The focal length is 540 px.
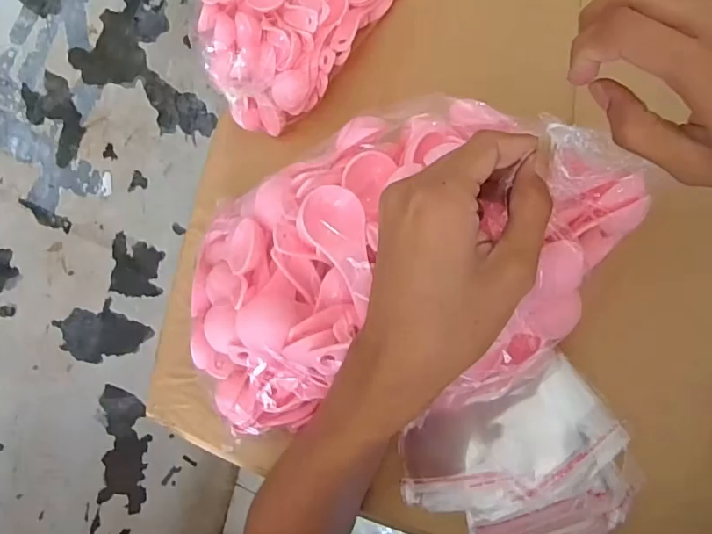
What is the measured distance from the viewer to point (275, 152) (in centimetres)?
47.6

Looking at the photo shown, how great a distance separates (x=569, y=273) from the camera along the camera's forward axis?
28.2 cm

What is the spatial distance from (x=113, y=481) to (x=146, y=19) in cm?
98.4

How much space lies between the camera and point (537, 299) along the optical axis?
28.5 centimetres

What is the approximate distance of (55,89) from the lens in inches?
31.56

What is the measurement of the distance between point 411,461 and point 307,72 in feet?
1.033

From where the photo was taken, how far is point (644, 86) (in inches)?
7.75

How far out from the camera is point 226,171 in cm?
49.9

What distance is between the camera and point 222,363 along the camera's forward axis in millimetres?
371

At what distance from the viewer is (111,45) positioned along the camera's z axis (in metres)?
0.869

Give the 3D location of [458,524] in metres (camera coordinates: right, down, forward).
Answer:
(0.063, 0.172, 0.324)

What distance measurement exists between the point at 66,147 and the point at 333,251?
30.60 inches

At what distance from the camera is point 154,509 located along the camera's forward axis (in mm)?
1181

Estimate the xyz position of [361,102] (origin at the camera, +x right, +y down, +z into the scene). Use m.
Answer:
(0.004, -0.141, 0.450)

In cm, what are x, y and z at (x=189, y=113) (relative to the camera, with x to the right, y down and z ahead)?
(-35.4, -31.2, 106.6)

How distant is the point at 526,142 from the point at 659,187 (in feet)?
0.348

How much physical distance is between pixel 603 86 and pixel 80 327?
100.4 cm
